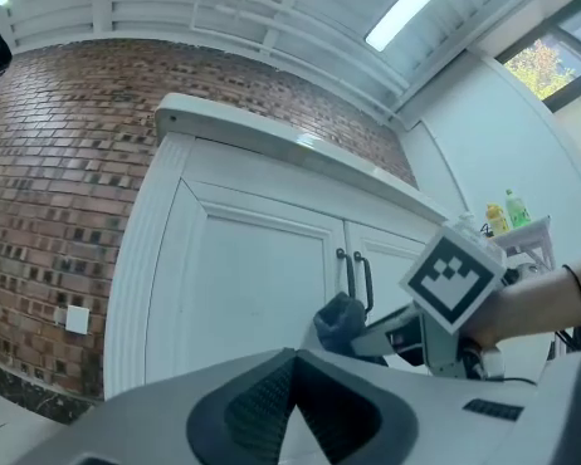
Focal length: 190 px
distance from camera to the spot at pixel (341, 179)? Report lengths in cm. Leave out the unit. 42.3
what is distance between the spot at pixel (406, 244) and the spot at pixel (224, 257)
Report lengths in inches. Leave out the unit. 17.6
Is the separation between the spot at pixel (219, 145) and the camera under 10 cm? No.
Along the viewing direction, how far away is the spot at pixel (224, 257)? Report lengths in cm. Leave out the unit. 26.0
